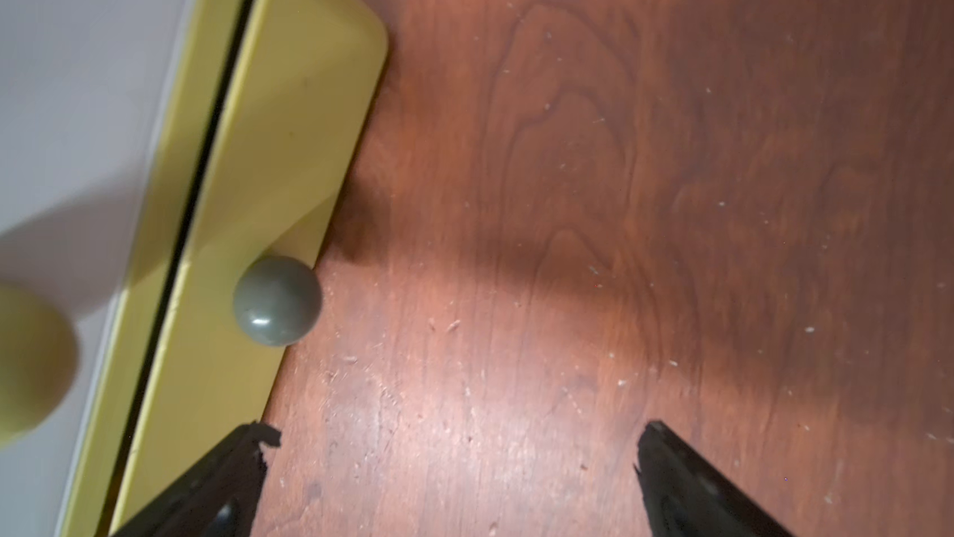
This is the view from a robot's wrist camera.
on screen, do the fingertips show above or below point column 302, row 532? In the picture, the fingertips are above point column 302, row 532.
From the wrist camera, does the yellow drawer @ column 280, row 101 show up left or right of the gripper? For the yellow drawer @ column 280, row 101, it's left.
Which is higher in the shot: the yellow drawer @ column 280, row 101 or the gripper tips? In the shot, the yellow drawer @ column 280, row 101 appears higher than the gripper tips.
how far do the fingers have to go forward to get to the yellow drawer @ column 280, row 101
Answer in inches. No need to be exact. That'd be 2 in.
